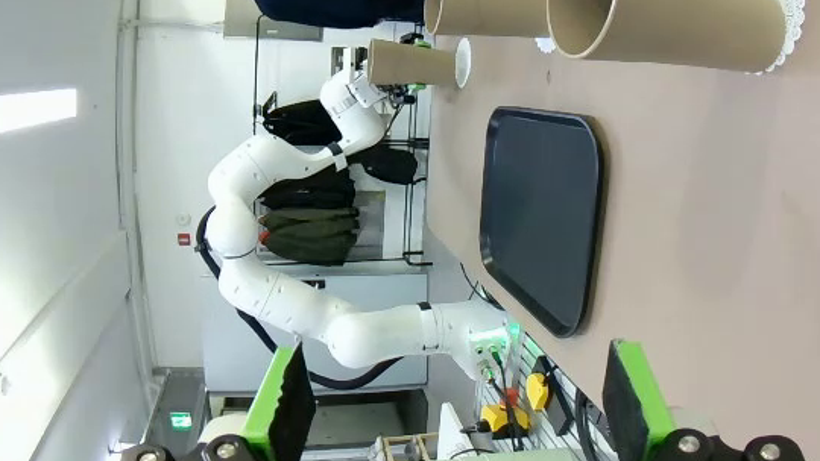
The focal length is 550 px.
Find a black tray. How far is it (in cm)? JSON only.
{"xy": [542, 155], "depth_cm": 70.9}
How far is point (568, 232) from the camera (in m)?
0.64
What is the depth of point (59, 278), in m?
2.68
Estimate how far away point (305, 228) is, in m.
4.21
